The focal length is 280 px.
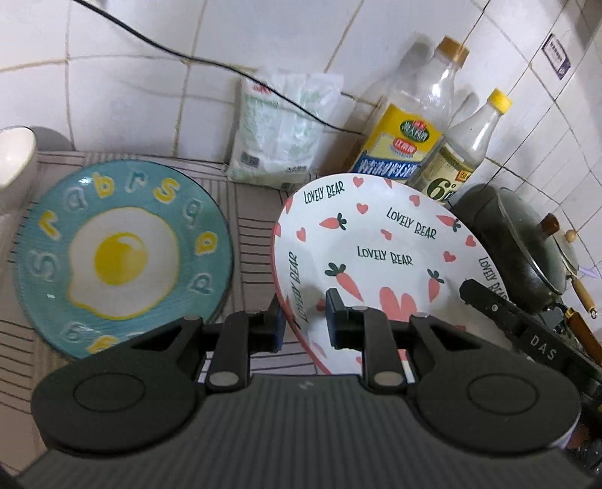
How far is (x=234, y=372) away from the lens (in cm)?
6.4

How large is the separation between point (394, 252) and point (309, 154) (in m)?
0.227

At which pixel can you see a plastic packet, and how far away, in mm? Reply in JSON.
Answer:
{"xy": [278, 132], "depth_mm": 369}

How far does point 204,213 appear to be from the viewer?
0.292 m

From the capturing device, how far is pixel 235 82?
32.1 centimetres

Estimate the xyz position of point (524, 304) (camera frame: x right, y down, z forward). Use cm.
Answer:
(37.0, 11.5, 35.3)

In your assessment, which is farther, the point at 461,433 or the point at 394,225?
the point at 394,225

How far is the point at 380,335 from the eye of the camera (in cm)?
8.2

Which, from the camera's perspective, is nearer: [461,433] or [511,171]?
[461,433]

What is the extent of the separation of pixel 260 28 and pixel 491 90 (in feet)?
1.313

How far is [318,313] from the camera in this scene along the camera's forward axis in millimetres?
155

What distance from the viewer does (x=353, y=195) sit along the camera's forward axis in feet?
0.750

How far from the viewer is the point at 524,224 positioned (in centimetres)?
38.3

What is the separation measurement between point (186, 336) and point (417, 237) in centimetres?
21.3

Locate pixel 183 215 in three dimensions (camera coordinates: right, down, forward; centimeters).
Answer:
(-13.3, -2.3, 29.4)

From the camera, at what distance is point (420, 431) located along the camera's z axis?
42 millimetres

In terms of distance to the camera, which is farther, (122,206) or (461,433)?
(122,206)

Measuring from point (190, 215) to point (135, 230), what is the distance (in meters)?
0.067
